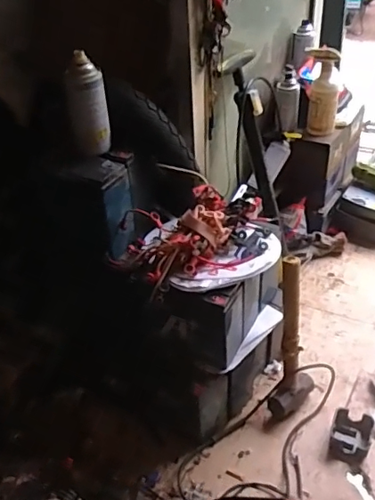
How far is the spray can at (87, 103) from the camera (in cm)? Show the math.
Edges: (78, 49), (93, 156)
Real size across the line of sight ≈ 19.1 cm
Size in the image = √((93 − 78)² + (156 − 49)²) = 108 px
Focal length ≈ 510 px
Distance from the camera = focal length × real size ÷ size in the image = 510 × 19.1 ÷ 108 = 90.2 cm
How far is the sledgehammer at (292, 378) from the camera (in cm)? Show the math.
Edges: (297, 257), (281, 421)
Real size across the line of sight ≈ 31.8 cm
Size in the image = √((297 − 281)² + (421 − 257)²) = 165 px
Distance from the camera = focal length × real size ÷ size in the image = 510 × 31.8 ÷ 165 = 98.3 cm
